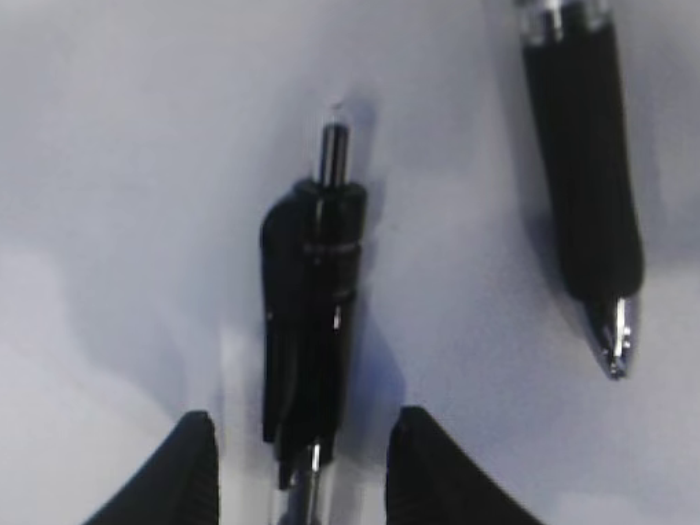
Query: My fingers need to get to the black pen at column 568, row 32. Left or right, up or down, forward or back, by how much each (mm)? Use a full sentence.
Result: The hand-frame displacement from the fingertips to the black pen at column 568, row 32 is 35 mm to the right, 67 mm up and 8 mm back.
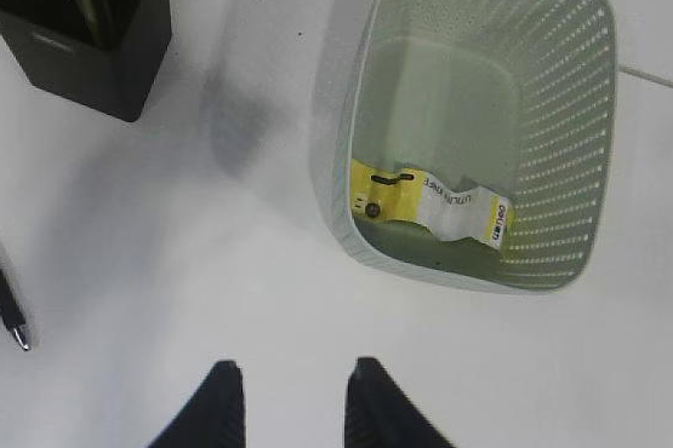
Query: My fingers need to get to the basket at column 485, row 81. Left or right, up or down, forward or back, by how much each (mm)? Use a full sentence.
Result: The hand-frame displacement from the fingertips to the basket is 153 mm to the right, 3 mm up and 363 mm forward.
